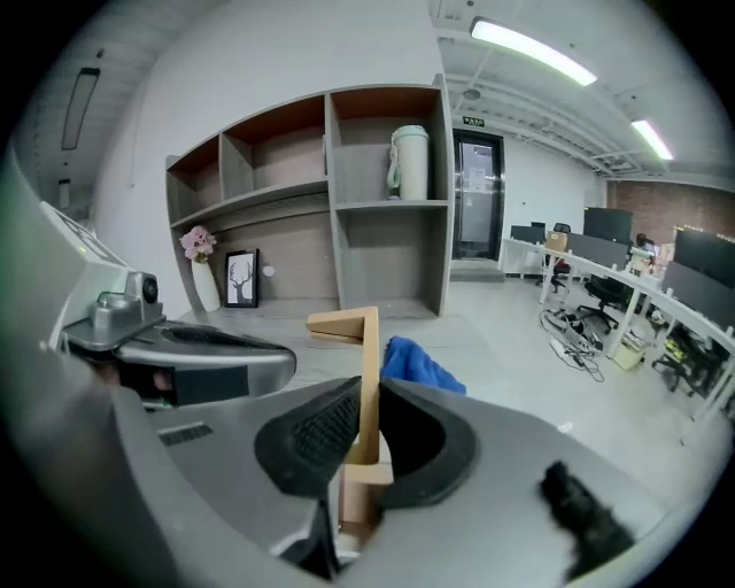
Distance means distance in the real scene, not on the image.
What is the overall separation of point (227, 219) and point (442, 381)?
74.5cm

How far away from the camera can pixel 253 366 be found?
81 millimetres

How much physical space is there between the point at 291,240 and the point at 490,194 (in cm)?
343.1

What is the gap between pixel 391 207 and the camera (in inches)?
14.44

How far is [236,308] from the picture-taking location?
52.6 cm

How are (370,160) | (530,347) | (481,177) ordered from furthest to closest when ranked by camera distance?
1. (481,177)
2. (530,347)
3. (370,160)

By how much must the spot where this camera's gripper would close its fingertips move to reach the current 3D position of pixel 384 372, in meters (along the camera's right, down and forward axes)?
(0.026, 0.069, 0.146)

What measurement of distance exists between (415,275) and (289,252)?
0.405 metres

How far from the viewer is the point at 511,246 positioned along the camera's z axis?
2.595 metres

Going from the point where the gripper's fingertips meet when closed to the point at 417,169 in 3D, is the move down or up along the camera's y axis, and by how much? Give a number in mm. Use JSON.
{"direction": "up", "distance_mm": 340}

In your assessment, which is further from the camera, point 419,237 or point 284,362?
point 419,237

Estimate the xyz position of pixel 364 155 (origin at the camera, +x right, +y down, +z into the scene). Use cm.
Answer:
(-2.0, -37.7, 40.0)

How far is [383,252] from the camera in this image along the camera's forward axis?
0.504 metres

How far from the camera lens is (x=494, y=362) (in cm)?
26.3

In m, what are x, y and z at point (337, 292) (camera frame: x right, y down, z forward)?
(-0.115, -0.004, 0.562)

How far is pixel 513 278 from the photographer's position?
9.158 ft

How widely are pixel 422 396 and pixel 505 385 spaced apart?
249 mm

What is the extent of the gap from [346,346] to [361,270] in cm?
25.9

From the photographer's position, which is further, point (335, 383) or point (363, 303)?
point (363, 303)

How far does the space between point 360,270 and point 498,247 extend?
10.930 ft

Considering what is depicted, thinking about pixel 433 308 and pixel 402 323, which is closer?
pixel 402 323

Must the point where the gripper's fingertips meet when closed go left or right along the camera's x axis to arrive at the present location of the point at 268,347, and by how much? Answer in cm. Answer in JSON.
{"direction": "left", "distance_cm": 6.4}

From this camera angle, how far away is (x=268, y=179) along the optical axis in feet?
1.430

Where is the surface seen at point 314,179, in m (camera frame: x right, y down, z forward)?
(-0.124, -0.244, 0.322)

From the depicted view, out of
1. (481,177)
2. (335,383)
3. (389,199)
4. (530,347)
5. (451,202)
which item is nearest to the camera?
(335,383)

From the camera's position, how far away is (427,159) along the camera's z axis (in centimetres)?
34.5

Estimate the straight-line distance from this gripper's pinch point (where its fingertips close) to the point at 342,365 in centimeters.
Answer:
20.3
